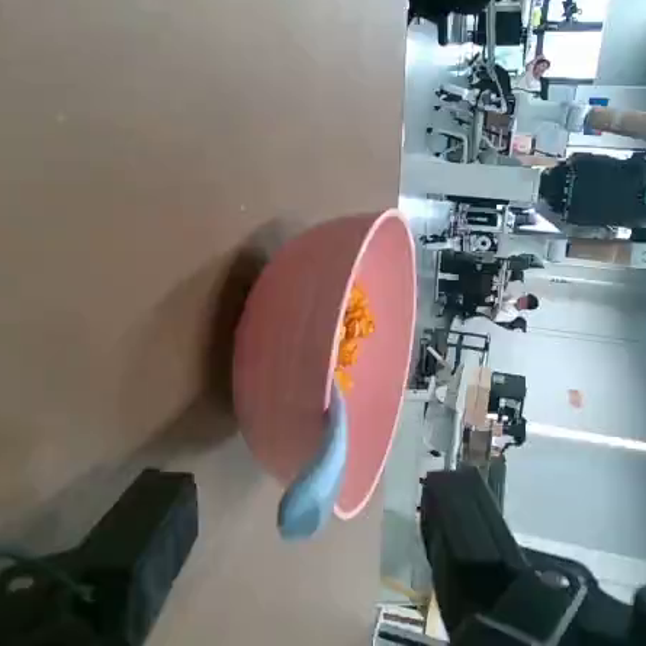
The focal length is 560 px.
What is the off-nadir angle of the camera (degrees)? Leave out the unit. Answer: 72
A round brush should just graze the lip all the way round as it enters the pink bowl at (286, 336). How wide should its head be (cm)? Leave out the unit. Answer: 12.8
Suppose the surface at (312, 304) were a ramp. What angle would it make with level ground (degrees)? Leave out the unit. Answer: 70
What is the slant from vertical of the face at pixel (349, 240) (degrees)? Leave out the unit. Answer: 19
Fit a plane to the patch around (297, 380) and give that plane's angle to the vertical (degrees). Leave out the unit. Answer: 17
